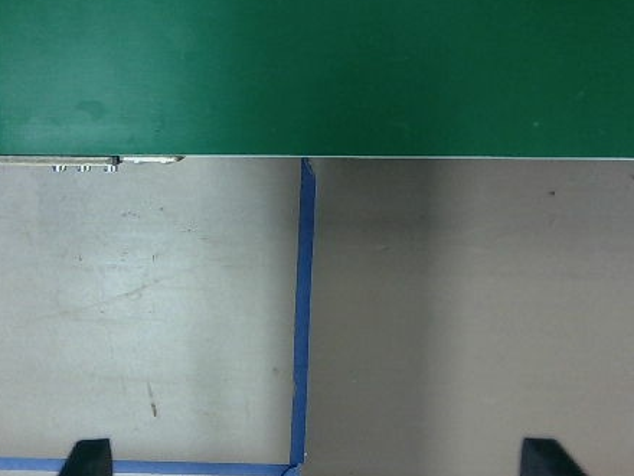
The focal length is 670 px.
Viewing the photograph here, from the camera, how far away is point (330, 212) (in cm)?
45.3

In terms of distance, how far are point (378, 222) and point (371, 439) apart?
0.533 ft

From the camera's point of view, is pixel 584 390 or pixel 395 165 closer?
pixel 395 165

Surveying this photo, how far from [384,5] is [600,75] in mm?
125

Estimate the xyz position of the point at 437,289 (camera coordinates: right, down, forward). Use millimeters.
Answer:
(83, 35, 472)

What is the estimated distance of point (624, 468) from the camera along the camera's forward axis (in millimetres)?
518

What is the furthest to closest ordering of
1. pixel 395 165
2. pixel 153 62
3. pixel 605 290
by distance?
pixel 605 290
pixel 395 165
pixel 153 62

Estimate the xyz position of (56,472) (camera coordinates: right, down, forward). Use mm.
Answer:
(-190, 171, 489)

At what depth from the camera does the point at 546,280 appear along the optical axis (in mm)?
475

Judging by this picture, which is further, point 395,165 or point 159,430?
point 159,430

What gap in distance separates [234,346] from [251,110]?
0.184 metres

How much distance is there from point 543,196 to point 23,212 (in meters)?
0.349

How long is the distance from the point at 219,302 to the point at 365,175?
133 millimetres

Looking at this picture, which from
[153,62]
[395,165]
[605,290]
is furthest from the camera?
[605,290]

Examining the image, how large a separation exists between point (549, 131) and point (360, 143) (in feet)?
0.345

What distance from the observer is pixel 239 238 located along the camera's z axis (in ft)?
1.494

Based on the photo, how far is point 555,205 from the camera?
0.460 m

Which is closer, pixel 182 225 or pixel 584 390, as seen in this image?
pixel 182 225

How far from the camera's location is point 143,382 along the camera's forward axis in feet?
1.574

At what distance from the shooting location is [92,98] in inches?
14.21

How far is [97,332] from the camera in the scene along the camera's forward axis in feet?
1.535

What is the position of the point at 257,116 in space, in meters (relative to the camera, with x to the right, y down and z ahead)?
(-0.033, -0.067, 0.368)

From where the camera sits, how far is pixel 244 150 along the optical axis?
371mm
